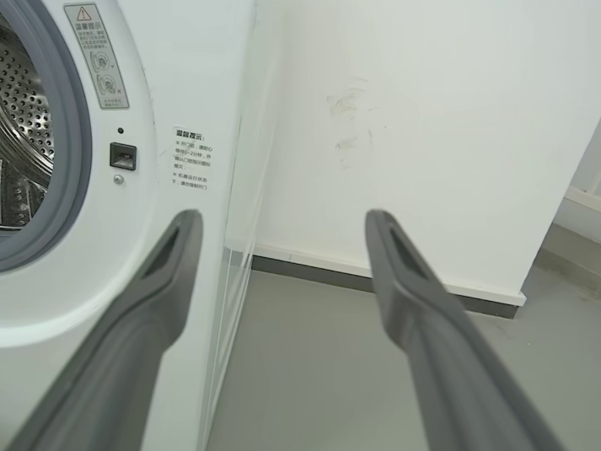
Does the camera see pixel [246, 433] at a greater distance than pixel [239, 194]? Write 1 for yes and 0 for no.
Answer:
1
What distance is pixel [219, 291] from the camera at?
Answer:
approximately 40.5cm
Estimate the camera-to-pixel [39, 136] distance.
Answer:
approximately 74.3cm
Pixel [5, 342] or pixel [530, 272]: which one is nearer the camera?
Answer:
pixel [5, 342]
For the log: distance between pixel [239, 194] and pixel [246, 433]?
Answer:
approximately 45.9cm
